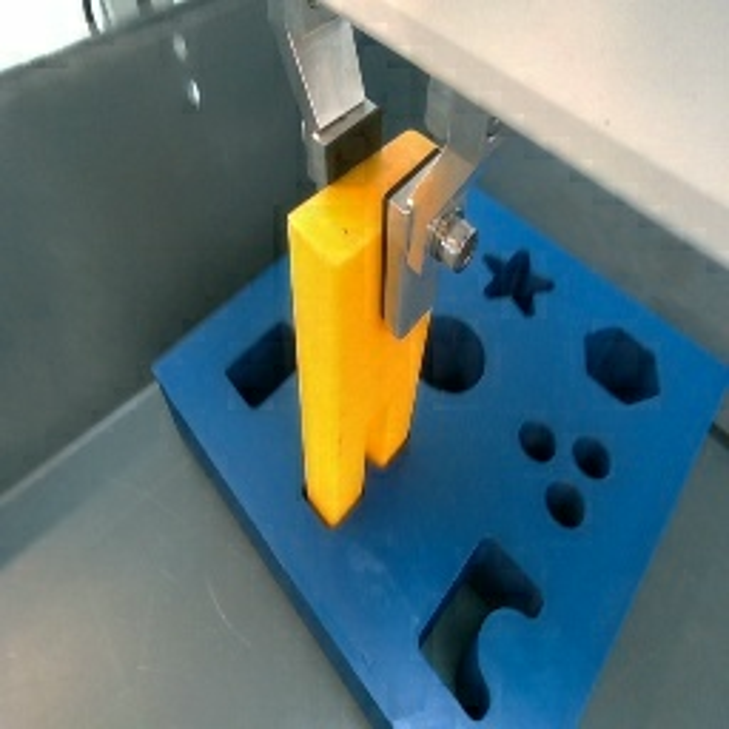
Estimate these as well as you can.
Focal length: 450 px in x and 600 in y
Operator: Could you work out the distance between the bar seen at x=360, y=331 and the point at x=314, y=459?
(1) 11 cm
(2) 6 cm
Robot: 2
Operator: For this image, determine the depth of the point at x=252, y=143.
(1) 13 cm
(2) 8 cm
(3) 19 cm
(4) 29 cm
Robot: 4
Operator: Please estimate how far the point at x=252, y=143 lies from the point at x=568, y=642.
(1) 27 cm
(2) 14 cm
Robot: 1
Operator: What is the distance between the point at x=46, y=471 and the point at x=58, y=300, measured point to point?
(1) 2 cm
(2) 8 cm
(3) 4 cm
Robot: 2
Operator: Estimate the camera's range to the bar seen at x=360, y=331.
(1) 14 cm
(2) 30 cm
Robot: 1
